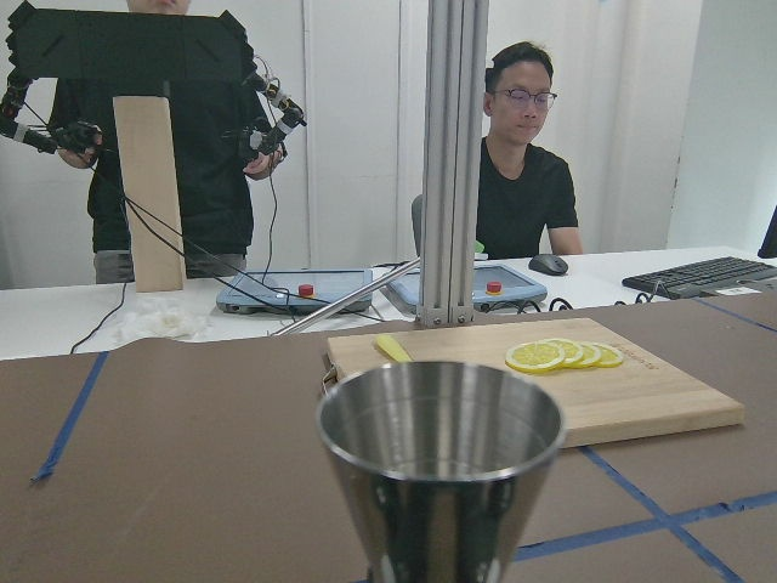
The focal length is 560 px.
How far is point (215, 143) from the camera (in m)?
1.50
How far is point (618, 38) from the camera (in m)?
2.45
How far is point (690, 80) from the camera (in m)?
2.17
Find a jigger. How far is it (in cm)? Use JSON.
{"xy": [443, 448], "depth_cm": 13.3}
